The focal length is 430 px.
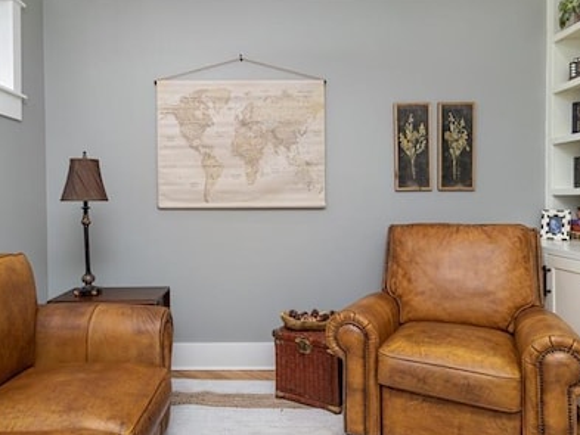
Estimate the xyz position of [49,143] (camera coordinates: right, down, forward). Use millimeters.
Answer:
(-1646, -504, 2759)

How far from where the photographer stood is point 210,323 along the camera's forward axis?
9.53 ft

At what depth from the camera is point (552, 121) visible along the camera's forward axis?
9.91 ft

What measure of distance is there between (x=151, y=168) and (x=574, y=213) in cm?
281

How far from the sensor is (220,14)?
2.83 metres

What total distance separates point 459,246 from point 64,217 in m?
2.50

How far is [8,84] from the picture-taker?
2.40 m

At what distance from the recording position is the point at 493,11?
3.01 metres

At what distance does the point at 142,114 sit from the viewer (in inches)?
111

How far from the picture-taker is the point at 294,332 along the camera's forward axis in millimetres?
2484

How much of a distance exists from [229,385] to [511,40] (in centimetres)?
293

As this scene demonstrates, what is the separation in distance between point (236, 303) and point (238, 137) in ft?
3.69

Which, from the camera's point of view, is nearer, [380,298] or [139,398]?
[139,398]

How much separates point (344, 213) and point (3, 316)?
2.07 metres

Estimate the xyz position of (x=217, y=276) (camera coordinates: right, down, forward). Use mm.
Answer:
(-505, 404, 2902)

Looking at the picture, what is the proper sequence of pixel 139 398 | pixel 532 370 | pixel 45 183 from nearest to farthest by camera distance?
pixel 139 398 → pixel 532 370 → pixel 45 183

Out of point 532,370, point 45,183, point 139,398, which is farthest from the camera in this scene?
point 45,183

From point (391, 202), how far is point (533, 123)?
1089mm

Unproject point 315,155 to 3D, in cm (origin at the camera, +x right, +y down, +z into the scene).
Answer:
(16, -42, 290)

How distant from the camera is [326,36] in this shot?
2.91m

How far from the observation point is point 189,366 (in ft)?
9.47

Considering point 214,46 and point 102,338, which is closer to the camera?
point 102,338

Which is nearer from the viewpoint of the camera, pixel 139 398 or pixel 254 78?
pixel 139 398
